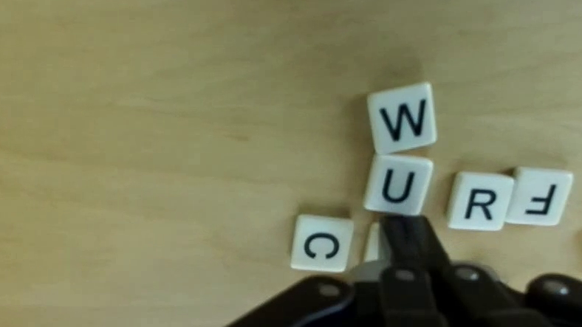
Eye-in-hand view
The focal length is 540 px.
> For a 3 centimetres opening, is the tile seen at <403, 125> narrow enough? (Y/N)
Y
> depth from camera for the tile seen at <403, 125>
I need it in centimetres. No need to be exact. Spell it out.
sixteen centimetres
